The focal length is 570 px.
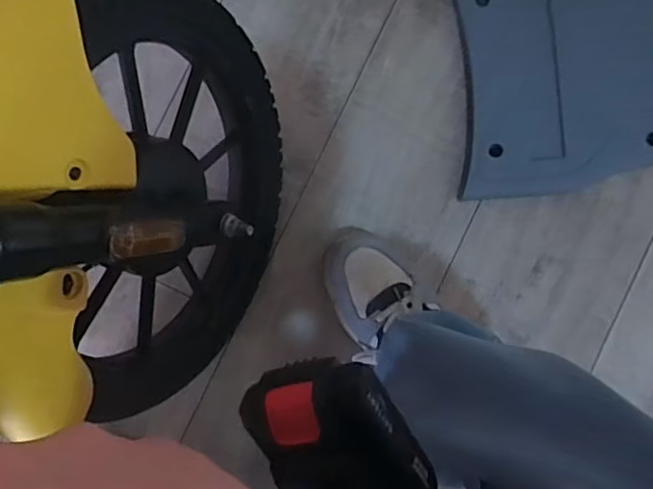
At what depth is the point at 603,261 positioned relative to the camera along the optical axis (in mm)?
703

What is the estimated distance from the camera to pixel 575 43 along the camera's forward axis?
0.684m

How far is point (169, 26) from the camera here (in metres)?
0.470

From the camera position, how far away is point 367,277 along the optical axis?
642 millimetres

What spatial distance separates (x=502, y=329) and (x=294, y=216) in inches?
11.10

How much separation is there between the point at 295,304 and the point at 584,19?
473 millimetres

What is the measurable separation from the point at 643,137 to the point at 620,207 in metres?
0.082

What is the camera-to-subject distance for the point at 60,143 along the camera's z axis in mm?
343

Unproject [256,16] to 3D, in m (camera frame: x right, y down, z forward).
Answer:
(-0.089, -0.286, 0.713)

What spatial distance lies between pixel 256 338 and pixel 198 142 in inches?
9.89

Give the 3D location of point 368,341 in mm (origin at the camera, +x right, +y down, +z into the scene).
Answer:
(46, 108, 636)

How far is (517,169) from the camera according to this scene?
0.688 m

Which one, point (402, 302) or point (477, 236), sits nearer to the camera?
point (402, 302)

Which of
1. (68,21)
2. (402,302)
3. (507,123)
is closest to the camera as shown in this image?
(68,21)

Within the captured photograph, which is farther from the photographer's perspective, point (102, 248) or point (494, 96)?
point (494, 96)

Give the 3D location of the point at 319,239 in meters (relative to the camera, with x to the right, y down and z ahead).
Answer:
(-0.009, -0.006, 0.701)

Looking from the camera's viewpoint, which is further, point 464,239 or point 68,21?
point 464,239

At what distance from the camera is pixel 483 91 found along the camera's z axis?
0.700m

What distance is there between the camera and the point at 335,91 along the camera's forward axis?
0.710m

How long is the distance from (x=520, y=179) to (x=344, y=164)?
0.682ft

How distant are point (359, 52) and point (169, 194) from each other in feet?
1.136

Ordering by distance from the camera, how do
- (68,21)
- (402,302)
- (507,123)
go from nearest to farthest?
(68,21), (402,302), (507,123)

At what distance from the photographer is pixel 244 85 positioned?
1.884 ft
